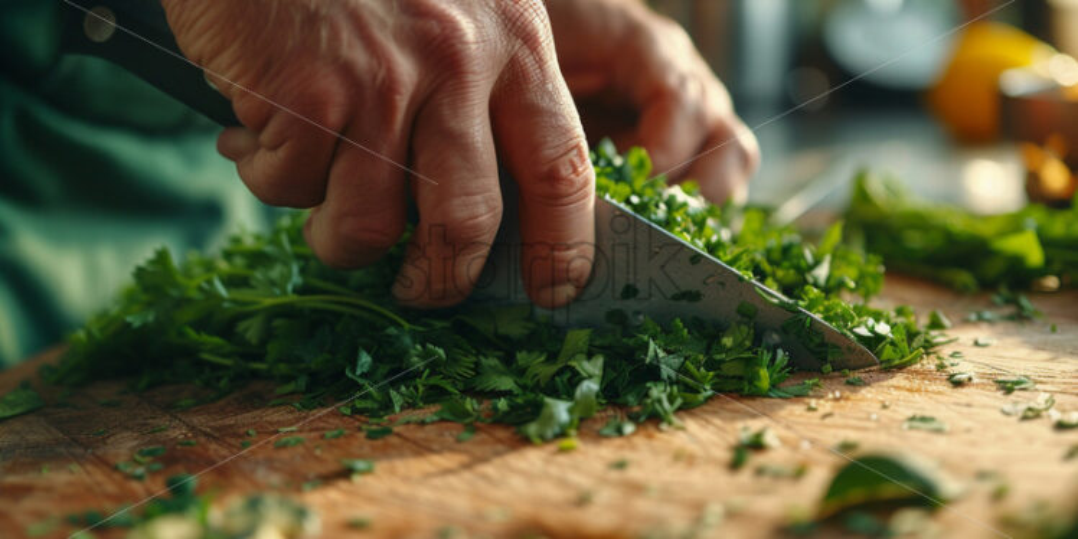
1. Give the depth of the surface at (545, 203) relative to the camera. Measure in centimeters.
28.5 cm
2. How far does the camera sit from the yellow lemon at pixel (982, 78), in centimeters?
63.9 cm
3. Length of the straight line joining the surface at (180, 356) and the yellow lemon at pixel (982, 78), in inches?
20.1 in
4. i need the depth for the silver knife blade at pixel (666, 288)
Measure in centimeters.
30.2 cm
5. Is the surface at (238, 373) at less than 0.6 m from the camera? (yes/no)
yes
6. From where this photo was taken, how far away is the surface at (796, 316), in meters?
0.289 m
